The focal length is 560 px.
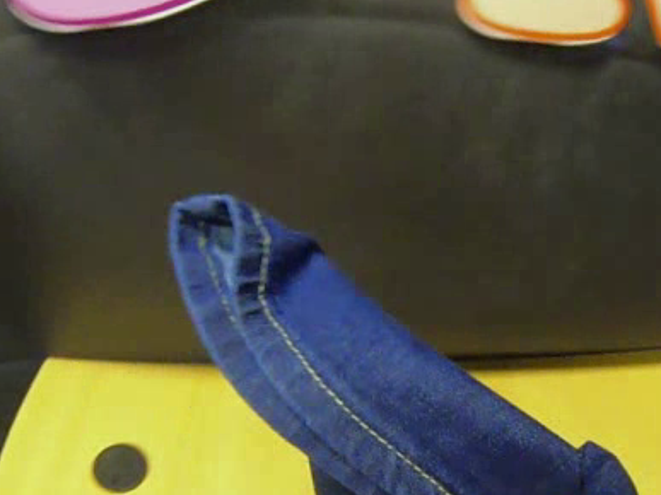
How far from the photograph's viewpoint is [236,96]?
358 millimetres

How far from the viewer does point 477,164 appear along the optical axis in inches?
14.80

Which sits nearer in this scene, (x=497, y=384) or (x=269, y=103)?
(x=269, y=103)

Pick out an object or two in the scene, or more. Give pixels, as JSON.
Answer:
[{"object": "cuffs", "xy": [287, 335]}]

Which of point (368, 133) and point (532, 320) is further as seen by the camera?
point (532, 320)

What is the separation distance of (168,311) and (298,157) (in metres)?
0.196

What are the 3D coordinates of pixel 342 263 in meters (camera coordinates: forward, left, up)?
(0.432, -0.010, -0.014)

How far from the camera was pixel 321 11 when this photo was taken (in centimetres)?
32.3

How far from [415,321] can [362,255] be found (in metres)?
0.088

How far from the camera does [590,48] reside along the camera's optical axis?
0.320m

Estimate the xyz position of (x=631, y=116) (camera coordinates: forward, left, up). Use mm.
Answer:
(344, -208, 114)

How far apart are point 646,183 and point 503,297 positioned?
0.536 feet

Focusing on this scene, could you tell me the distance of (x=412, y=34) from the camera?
0.328 meters

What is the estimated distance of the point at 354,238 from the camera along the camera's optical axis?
1.370ft

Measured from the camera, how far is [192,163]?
15.25 inches

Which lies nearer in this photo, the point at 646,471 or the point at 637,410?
the point at 646,471

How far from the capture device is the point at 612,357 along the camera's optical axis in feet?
1.596

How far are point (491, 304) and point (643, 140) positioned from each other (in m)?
0.201
